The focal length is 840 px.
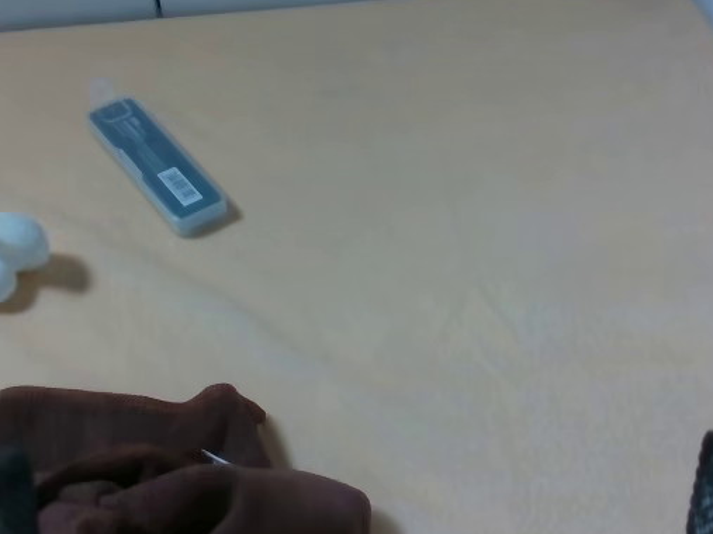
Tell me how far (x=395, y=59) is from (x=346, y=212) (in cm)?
14.7

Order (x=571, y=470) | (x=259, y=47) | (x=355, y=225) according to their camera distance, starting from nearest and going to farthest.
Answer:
(x=571, y=470)
(x=355, y=225)
(x=259, y=47)

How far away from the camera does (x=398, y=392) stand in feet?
1.349

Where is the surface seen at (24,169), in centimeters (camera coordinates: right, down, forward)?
(-20.3, -6.0, 51.7)

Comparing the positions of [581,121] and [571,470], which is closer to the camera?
[571,470]

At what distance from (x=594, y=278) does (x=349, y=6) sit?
29.1 cm

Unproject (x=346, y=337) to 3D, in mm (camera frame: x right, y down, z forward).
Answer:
(-5, 36, 433)

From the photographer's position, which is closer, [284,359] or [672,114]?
[284,359]

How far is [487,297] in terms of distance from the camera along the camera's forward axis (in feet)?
1.477

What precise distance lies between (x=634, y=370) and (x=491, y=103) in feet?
0.692

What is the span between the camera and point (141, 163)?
0.491 metres

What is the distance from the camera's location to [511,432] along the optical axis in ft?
1.301

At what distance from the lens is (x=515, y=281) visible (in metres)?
0.456

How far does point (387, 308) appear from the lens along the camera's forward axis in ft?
1.463

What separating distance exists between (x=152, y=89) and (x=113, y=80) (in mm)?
29

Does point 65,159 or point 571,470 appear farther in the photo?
point 65,159

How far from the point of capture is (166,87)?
22.43 inches

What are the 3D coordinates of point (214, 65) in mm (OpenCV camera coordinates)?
(-98, -139, 585)

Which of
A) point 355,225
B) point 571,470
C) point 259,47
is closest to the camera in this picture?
point 571,470

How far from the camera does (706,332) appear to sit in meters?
0.434

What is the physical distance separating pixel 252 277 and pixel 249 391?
7.3 centimetres

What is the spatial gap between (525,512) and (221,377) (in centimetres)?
15.7

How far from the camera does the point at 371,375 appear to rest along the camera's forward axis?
41.7 centimetres
